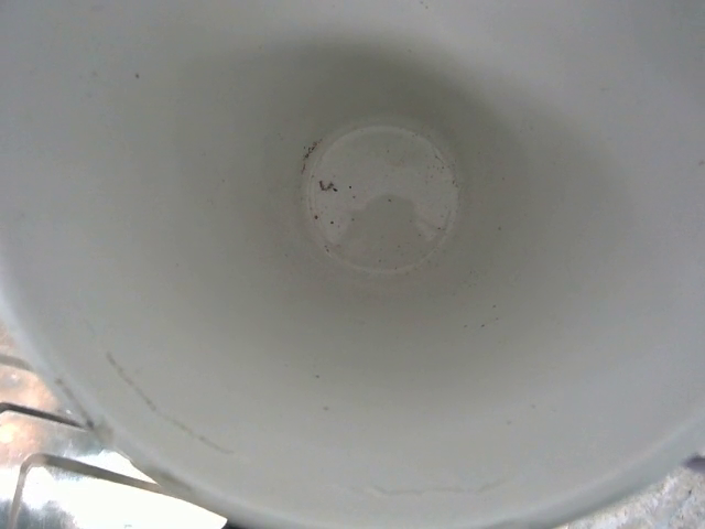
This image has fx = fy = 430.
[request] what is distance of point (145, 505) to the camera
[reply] ~21.3 centimetres
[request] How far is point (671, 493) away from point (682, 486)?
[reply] ~0.6 centimetres
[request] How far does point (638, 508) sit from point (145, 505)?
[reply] ~24.0 centimetres
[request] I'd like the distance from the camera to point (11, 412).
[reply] ~21.6 centimetres
